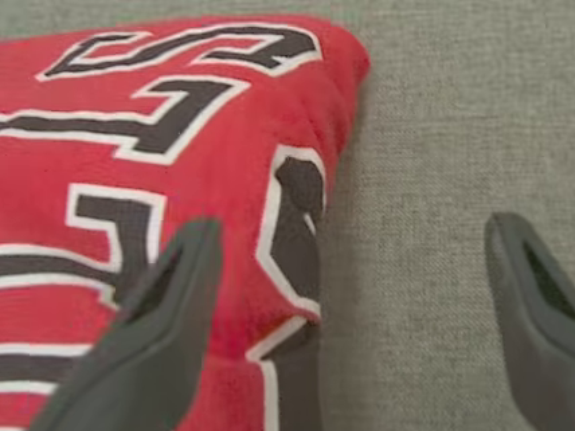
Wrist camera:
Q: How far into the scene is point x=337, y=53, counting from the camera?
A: Approximately 7.1in.
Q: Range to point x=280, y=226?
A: Approximately 5.6in.
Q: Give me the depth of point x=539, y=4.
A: Approximately 7.2in.
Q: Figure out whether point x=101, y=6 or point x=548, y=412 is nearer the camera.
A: Point x=548, y=412.
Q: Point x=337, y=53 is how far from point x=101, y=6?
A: Approximately 4.1in.
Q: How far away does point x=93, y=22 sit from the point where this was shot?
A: Approximately 9.4in.
